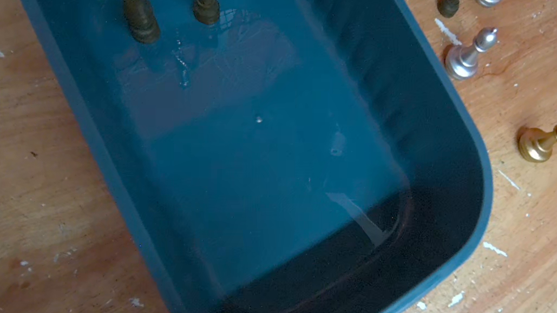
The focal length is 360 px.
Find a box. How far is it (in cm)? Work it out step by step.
Location: (484, 176)
Opposite edges: (95, 162), (408, 7)
Size in the image = sqrt((408 - 95)^2 + (162 - 7)^2) = 349 px
Real size ≈ 16.3 cm
Distance from the camera = focal length * real size / size in the image = 360 * 16.3 / 349 = 16.8 cm
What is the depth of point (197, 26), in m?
0.23
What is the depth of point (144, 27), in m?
0.21
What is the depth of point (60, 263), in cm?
18.6
